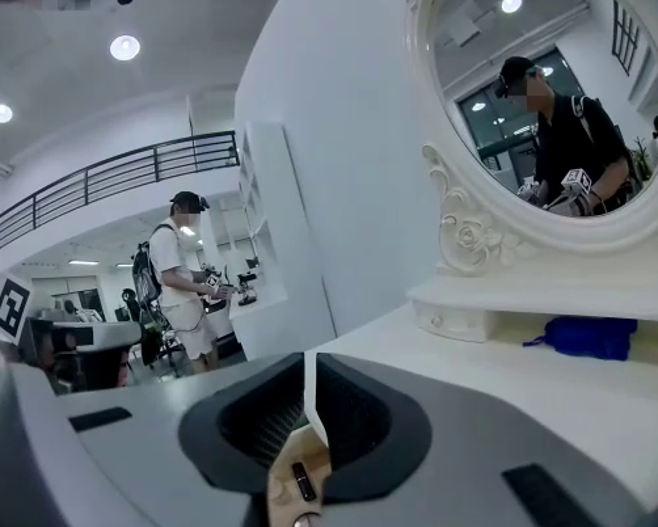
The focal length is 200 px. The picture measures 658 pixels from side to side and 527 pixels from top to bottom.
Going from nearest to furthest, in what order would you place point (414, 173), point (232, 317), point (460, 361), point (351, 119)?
1. point (460, 361)
2. point (414, 173)
3. point (351, 119)
4. point (232, 317)

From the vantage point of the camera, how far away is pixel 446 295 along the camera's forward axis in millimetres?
377

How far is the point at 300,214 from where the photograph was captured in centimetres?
119.8

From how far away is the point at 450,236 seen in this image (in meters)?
0.434

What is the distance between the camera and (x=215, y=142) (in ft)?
9.801

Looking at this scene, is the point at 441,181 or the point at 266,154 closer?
the point at 441,181

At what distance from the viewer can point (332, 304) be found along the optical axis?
1.227 metres

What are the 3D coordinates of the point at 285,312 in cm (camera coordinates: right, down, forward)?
(-25.9, 29.5, 114.1)

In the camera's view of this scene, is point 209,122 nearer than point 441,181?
No

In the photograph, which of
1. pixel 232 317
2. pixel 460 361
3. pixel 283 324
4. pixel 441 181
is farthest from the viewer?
pixel 283 324

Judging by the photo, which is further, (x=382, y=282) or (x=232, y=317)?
(x=232, y=317)

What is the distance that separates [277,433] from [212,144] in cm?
422.6

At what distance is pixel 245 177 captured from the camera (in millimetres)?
1568

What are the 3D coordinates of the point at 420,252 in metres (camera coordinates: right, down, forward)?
(0.269, -0.031, 0.561)

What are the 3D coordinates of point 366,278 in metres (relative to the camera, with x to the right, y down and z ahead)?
(0.161, 0.066, 0.849)

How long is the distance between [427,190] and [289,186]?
0.907 metres

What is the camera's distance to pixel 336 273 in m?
1.078

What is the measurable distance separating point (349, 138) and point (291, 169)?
61.1 cm

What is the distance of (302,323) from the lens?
1191 mm

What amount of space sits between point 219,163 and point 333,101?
3.340m

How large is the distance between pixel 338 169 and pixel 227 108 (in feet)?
14.757

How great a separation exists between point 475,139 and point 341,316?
3.411 feet

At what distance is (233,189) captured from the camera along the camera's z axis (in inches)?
118.48
